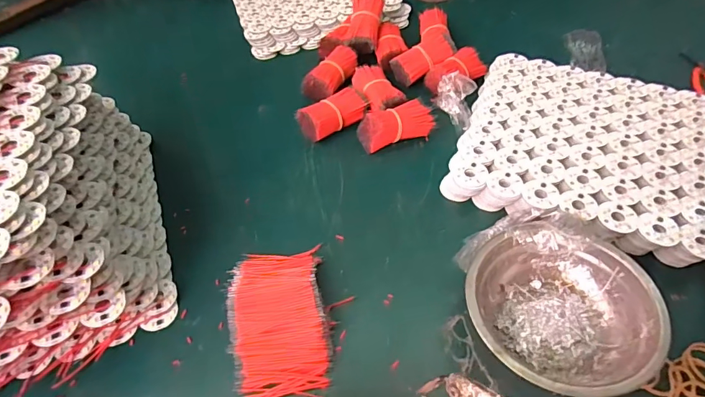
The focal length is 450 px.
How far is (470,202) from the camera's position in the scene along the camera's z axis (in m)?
0.423

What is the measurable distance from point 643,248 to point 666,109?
0.552ft

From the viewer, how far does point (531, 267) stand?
14.30 inches

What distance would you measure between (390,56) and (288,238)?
258 millimetres

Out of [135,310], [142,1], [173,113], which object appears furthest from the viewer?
[142,1]

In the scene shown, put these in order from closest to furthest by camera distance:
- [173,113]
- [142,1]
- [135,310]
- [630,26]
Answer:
[135,310] → [173,113] → [630,26] → [142,1]

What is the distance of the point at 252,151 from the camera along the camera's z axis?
0.475m

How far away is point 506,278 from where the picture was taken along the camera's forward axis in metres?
0.357

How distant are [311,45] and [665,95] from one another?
0.409 metres

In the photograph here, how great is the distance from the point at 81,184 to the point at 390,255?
0.825 ft

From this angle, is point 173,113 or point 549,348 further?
point 173,113

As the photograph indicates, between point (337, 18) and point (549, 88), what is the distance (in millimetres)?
289

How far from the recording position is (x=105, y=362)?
13.18 inches

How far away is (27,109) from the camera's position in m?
0.330

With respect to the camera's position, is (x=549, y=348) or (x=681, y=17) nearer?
(x=549, y=348)

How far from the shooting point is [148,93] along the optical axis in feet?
1.771

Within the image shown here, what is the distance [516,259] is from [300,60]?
368 millimetres

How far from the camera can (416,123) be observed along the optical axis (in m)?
0.454

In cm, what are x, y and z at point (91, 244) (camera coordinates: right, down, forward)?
(-18.1, 3.2, 30.9)

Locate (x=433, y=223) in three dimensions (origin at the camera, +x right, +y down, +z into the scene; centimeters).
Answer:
(7.4, 2.2, 40.8)

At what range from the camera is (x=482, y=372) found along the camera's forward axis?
1.055ft

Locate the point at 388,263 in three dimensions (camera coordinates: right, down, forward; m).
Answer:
(0.031, 0.055, 0.381)
